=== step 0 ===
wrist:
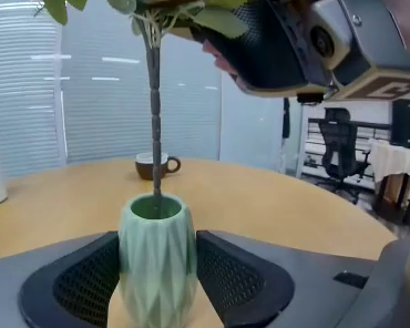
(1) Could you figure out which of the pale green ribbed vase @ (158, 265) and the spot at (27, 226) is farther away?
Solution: spot at (27, 226)
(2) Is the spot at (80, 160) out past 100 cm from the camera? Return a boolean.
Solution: False
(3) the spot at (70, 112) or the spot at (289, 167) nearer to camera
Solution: spot at (70, 112)
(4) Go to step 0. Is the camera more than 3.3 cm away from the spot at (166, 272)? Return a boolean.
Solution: True
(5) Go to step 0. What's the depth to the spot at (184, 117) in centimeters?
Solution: 104
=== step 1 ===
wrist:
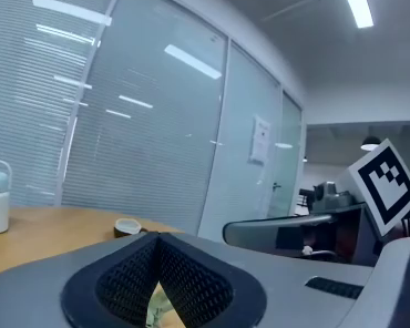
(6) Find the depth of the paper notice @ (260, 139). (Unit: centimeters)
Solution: 188
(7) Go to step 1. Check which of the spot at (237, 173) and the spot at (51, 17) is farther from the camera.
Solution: spot at (237, 173)
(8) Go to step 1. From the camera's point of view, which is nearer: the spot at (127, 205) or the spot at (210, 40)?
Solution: spot at (127, 205)
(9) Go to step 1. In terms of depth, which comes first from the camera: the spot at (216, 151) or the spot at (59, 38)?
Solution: spot at (59, 38)
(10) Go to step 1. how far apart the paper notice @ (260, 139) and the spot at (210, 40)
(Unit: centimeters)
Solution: 113
